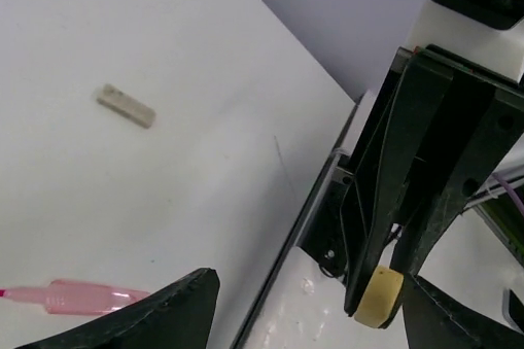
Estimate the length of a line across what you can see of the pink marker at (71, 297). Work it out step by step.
Physical size ≈ 2.7 cm
Opposite edges: (70, 314), (72, 281)
Size in pixels = sqrt((72 - 70)^2 + (314 - 281)^2) = 33 px
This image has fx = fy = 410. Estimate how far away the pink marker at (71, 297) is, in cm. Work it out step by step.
Depth = focal length * physical size / size in pixels = 410 * 2.7 / 33 = 33.5 cm
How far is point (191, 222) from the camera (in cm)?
43.1
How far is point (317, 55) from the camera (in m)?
0.73
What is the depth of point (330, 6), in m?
0.66
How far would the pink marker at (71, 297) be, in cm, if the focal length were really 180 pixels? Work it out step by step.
Depth = focal length * physical size / size in pixels = 180 * 2.7 / 33 = 14.7 cm
